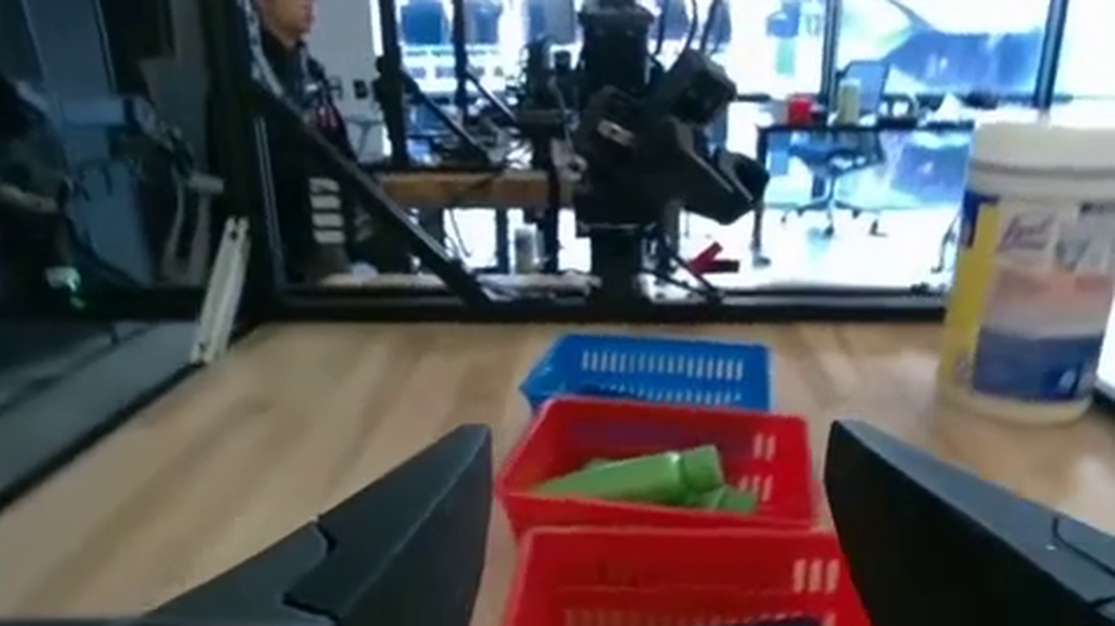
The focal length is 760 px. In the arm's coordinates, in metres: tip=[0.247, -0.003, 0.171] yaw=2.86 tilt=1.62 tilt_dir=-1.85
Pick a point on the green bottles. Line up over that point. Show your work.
Green bottles: pixel (655, 480)
Where the gripper would land: below the picture
Offset right in the picture ≈ 0.012 m
Offset up in the picture ≈ 0.236 m
Picture right, in the arm's axes = (cos(yaw), sin(yaw)) = (cos(2.86), sin(2.86)) = (-0.961, 0.278)
Picture up, in the arm's axes = (-sin(yaw), cos(yaw)) = (-0.278, -0.961)
Move = offset right × picture right + offset up × picture up = 0.012 × (-0.961, 0.278) + 0.236 × (-0.278, -0.961) = (-0.077, -0.223) m
Goal = tip + move = (0.247, -0.003) + (-0.077, -0.223) = (0.170, -0.226) m
Distance to move = √((-0.077)² + (-0.223)²) = 0.236 m
Lined up to begin with (within 0.02 m)? 0.236 ≥ 0.02, so no
